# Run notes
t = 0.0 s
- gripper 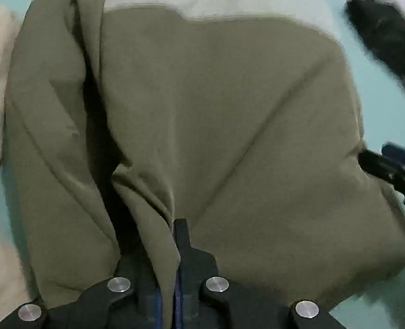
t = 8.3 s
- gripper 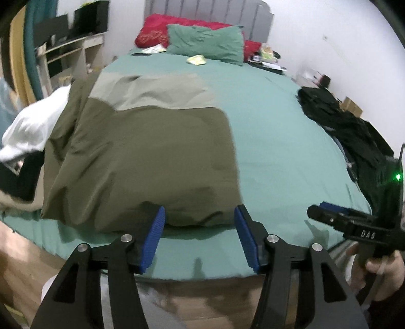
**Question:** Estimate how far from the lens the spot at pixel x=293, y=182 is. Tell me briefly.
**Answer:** Its depth is about 306 millimeters.

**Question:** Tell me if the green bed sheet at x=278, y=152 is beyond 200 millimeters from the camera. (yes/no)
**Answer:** yes

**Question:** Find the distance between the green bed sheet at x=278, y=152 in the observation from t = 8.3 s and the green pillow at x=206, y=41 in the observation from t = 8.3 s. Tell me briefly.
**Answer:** Best guess: 1041 millimeters.

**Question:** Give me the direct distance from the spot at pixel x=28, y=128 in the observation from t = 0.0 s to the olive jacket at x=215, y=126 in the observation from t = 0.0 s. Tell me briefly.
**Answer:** 88 millimeters

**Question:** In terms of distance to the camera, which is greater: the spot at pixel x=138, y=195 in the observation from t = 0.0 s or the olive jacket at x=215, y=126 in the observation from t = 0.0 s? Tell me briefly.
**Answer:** The olive jacket at x=215, y=126 in the observation from t = 0.0 s is more distant.

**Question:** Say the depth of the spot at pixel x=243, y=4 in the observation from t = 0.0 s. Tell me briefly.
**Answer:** The depth is 171 millimeters.

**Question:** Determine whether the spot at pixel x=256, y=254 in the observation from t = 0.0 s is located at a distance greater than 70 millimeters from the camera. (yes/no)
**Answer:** yes

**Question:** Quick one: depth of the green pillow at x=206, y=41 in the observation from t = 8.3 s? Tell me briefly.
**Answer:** 913 millimeters, roughly.

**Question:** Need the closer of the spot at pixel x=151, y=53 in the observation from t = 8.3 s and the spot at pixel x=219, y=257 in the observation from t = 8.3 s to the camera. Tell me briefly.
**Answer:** The nearer one is the spot at pixel x=219, y=257 in the observation from t = 8.3 s.

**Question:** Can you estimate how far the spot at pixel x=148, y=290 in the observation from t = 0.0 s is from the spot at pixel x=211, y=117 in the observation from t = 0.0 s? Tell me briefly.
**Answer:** Roughly 88 millimeters in a straight line.

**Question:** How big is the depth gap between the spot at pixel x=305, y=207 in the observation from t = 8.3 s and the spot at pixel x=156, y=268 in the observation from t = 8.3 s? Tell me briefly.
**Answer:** Close to 101 millimeters.

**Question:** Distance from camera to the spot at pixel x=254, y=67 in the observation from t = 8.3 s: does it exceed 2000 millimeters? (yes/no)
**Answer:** no

